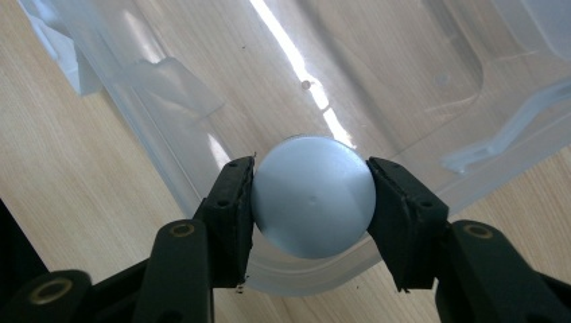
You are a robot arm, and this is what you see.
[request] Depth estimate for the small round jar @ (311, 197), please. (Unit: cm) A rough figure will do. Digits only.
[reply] 9
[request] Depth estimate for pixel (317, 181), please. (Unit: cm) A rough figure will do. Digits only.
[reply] 9
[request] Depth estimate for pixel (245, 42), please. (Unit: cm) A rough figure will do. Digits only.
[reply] 19
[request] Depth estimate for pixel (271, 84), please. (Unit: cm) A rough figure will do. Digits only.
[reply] 19
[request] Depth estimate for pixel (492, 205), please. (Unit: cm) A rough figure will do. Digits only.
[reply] 20
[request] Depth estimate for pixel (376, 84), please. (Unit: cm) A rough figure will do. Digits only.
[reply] 19
